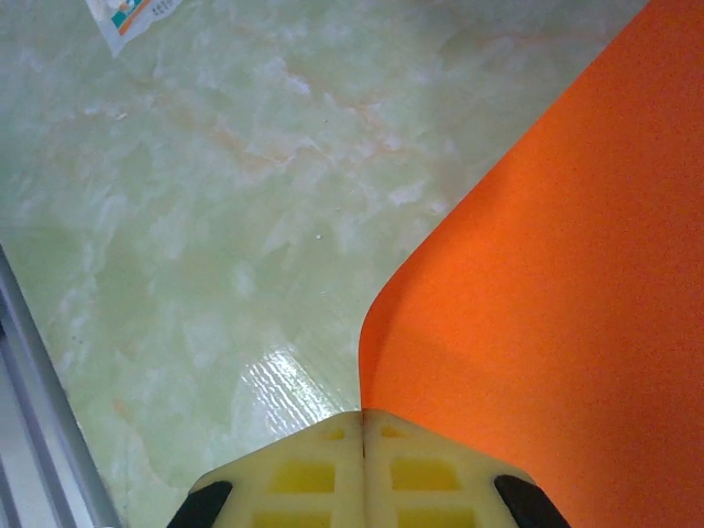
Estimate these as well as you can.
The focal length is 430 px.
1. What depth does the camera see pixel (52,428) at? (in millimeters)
209 millimeters.
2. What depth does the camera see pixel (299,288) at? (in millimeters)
175 millimeters.
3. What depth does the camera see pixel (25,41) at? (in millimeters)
332 millimeters.
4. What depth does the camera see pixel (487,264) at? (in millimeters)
126 millimeters.
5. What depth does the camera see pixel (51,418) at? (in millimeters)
212 millimeters.
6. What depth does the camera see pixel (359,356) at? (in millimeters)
155 millimeters.
